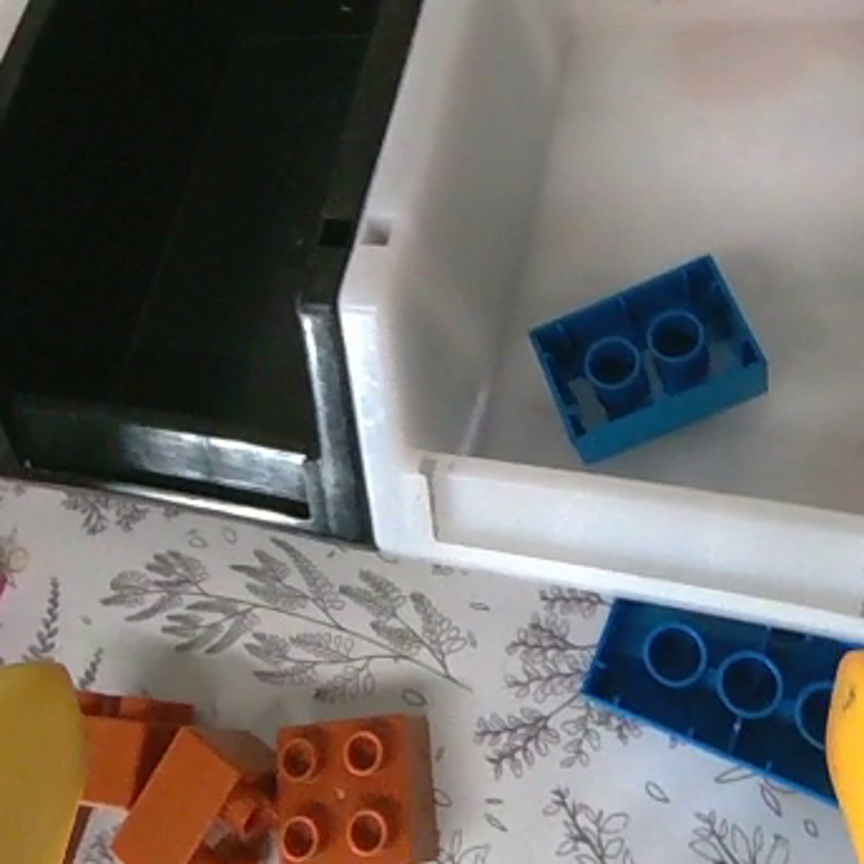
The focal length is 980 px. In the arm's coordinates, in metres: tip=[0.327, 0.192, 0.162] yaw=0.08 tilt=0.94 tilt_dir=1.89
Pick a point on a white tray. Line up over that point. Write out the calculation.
White tray: at (739, 61)
Where the gripper would land: (661, 773)
Gap right in the image ≈ 0.044 m
Gap up in the image ≈ 0.185 m
Image right, in the arm's axes = (cos(yaw), sin(yaw)) = (cos(0.08), sin(0.08)) = (0.997, 0.080)
Image up, in the arm's axes = (-sin(yaw), cos(yaw)) = (-0.080, 0.997)
Move = gap right × image right + gap up × image up = 0.044 × (0.997, 0.080) + 0.185 × (-0.080, 0.997) = (0.029, 0.188) m
Goal = tip + move = (0.327, 0.192) + (0.029, 0.188) = (0.356, 0.380) m
Distance to move = √(0.029² + 0.188²) = 0.190 m
Lined up before the move (within 0.02 m)? 0.190 ≥ 0.02, so no
